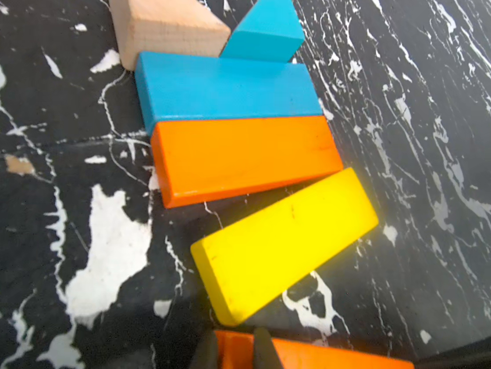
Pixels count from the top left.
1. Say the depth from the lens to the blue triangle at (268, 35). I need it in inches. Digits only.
5
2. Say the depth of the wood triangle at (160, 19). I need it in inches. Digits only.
4
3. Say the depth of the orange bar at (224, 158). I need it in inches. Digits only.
5
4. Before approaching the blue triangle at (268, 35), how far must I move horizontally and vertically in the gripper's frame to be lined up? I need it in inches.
right by 1 and up by 3
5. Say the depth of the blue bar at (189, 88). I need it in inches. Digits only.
5
